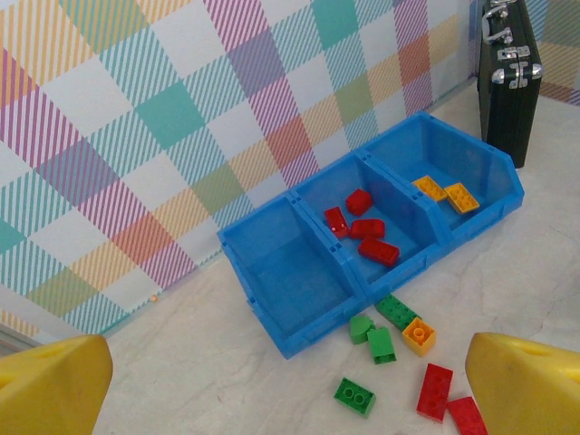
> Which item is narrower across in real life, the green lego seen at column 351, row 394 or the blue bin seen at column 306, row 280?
The green lego
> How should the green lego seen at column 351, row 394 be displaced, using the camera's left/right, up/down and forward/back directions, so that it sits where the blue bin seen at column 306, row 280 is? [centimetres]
5.2 centimeters to the left, 13.2 centimeters up, 16.0 centimeters forward
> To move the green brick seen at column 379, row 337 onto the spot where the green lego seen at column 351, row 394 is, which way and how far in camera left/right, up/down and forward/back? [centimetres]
4.5 centimeters to the left, 7.2 centimeters down, 2.2 centimeters back
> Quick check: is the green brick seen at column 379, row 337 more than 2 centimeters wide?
Yes
